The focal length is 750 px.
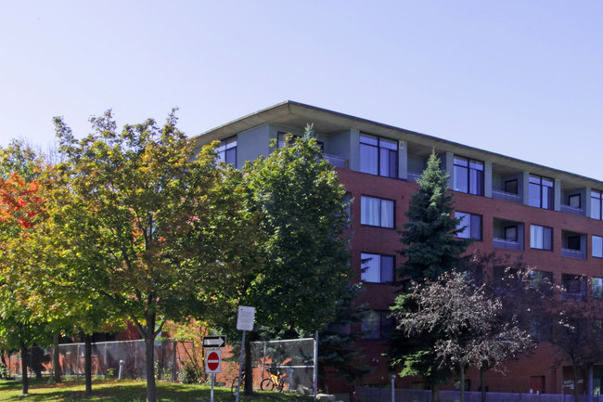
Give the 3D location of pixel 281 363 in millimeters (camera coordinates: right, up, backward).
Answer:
(-752, -6092, -27796)

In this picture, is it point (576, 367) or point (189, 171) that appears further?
point (576, 367)

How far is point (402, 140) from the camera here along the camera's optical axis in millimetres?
38416

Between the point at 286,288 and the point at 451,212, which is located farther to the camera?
the point at 451,212

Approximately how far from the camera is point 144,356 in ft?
115

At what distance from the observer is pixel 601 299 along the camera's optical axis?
35.2 meters

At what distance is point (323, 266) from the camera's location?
2437 centimetres

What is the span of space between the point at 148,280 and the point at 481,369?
1762cm

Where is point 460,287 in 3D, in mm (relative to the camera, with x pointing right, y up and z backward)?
(6174, -3338, -28443)

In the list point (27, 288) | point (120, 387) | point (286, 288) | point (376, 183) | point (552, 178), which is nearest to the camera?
point (27, 288)

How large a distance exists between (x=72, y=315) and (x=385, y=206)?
18.3 meters

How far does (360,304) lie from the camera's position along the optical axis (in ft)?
115

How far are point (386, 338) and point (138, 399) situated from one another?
49.1 feet

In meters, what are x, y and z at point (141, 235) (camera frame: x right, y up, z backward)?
(-4.37, -0.96, -20.84)

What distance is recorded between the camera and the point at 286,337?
2973cm

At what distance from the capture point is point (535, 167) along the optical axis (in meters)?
44.1

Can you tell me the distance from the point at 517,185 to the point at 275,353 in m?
23.1

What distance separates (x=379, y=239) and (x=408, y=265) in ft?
14.3

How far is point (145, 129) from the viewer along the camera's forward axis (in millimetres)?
20871

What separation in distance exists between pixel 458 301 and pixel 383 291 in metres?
8.54

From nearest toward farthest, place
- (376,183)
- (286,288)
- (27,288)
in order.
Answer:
1. (27,288)
2. (286,288)
3. (376,183)

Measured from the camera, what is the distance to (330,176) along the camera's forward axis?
85.3ft

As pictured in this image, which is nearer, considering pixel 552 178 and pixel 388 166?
pixel 388 166
